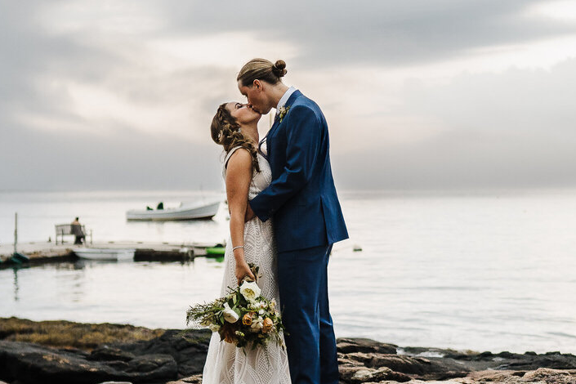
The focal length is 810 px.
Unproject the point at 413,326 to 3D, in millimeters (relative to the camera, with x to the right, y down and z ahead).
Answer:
(3913, 4198, 24878)

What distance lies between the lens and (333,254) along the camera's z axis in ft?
190

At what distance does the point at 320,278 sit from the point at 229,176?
1.05m

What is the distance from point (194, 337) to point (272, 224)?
898 cm

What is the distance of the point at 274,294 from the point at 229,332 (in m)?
0.57

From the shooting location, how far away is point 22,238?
8149cm

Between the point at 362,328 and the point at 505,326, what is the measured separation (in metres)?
4.43

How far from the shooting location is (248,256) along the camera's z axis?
248 inches

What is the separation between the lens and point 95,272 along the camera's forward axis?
46.2m

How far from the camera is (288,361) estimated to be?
20.4 ft

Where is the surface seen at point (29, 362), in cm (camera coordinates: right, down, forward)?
(-348, 233, 1146)

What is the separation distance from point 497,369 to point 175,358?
5.57 m

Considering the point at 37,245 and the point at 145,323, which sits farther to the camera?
the point at 37,245

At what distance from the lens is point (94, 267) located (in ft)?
161

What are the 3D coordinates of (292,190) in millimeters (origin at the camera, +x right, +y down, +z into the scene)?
(41, -5, 6095)

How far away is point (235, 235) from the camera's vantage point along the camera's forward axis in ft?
20.6

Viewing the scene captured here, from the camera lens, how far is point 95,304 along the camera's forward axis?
32.6 metres

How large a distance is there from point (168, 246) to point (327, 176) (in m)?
49.8

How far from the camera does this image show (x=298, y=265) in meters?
6.22
